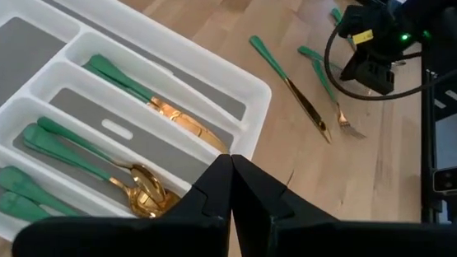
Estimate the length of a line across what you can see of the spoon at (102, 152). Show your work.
Real size ~ 15.9 cm
Edges: (48, 117), (164, 193)
Size in pixels = sqrt((164 - 48)**2 + (193 - 117)**2) = 139 px
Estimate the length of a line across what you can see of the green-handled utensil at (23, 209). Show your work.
Real size ~ 2.0 cm
Edges: (20, 218), (27, 199)
Size in pixels = sqrt((27 - 20)**2 + (218 - 199)**2) = 20 px
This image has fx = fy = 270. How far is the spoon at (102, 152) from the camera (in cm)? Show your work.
Distance from the camera = focal length * real size / size in pixels = 270 * 15.9 / 139 = 30.9 cm
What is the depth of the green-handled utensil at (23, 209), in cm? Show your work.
Distance from the camera = focal length * real size / size in pixels = 270 * 2.0 / 20 = 27.0 cm
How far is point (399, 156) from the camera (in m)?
0.473
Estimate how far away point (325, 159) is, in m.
0.422
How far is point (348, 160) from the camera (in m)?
0.435
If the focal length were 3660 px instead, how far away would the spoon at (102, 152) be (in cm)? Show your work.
Distance from the camera = focal length * real size / size in pixels = 3660 * 15.9 / 139 = 418.7 cm
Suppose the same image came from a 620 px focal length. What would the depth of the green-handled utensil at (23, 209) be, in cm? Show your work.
Distance from the camera = focal length * real size / size in pixels = 620 * 2.0 / 20 = 62.0 cm
